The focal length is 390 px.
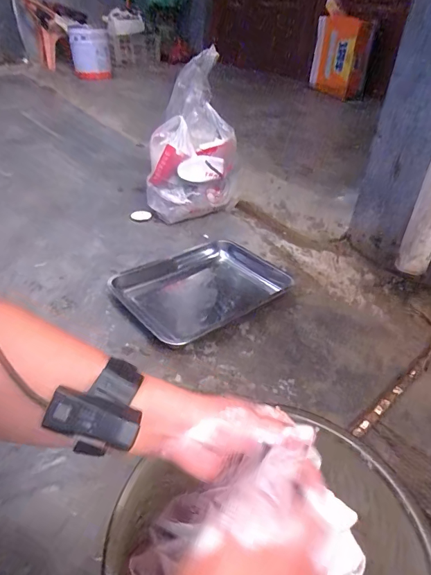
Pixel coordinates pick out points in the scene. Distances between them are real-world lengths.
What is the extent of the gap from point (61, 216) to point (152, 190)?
11.95 inches

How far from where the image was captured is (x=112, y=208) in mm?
1257

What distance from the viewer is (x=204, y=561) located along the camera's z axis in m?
0.25

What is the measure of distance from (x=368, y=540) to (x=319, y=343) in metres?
0.41

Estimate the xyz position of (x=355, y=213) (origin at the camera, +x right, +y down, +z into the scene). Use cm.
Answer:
(41.8, -22.3, 116.7)

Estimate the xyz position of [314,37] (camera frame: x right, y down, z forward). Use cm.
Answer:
(55.5, -140.8, 219.3)

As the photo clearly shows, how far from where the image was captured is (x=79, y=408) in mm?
293

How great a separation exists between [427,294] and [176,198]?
72.5 centimetres

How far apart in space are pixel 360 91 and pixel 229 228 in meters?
1.49

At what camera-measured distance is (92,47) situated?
2.32m

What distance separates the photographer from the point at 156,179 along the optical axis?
1131mm

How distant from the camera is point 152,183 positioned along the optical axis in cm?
113.4

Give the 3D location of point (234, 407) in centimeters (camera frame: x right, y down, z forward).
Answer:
(1.8, 11.3, 36.8)

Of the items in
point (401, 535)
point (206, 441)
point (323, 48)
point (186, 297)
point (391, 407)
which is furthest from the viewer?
point (323, 48)

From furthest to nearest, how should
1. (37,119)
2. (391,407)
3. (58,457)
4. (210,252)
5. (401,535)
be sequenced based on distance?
(37,119), (210,252), (391,407), (58,457), (401,535)

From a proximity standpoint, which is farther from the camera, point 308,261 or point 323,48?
point 323,48

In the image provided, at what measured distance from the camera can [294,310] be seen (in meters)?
0.94

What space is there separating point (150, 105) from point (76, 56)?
791 millimetres

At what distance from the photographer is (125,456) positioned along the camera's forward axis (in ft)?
1.95

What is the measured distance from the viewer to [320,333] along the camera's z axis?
87.1cm

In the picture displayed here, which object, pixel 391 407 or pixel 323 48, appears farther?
pixel 323 48

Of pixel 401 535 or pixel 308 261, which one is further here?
pixel 308 261

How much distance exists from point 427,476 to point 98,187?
125.5cm
